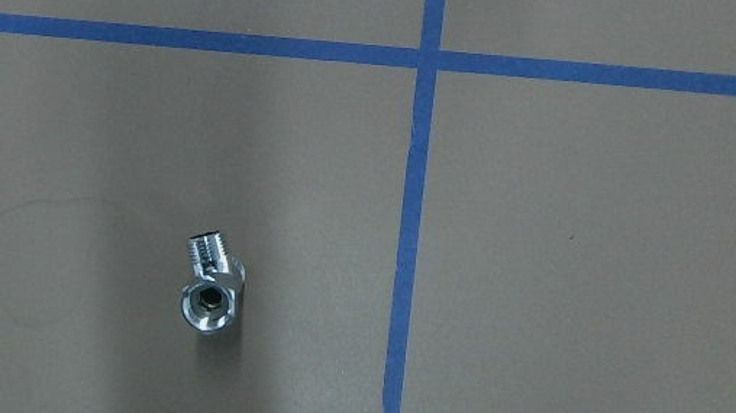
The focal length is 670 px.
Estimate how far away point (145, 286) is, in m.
0.36
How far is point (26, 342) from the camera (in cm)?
36.6
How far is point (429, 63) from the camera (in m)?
0.34
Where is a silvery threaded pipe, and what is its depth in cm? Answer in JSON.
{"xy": [212, 297], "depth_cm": 32.0}
